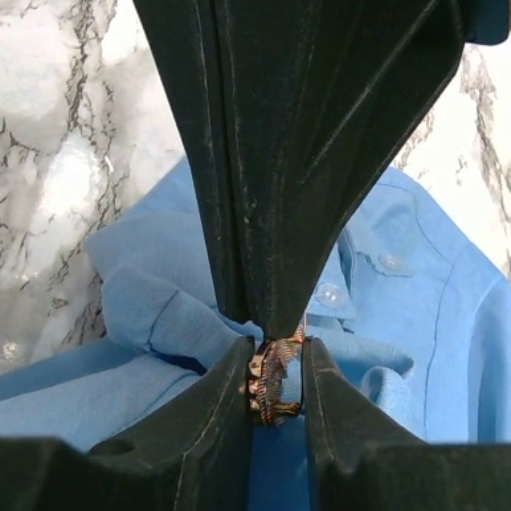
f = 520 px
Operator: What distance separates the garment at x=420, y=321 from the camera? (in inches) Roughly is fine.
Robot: 13
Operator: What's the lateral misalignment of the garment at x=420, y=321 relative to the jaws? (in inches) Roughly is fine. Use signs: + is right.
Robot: 3
